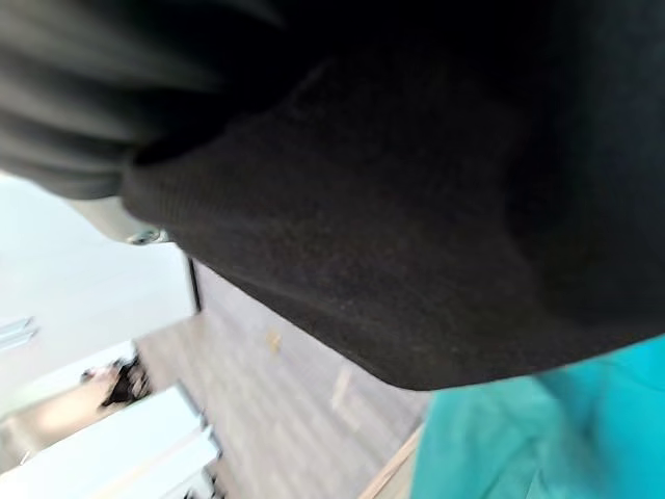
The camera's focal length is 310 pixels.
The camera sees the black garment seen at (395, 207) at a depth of 5.7 centimetres.
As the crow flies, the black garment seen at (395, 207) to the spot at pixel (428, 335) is 3.3 centimetres.
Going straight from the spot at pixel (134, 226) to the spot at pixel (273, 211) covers 5.0 centimetres.
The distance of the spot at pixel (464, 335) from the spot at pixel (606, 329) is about 2.6 centimetres.
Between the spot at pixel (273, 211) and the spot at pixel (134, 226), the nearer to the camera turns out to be the spot at pixel (273, 211).
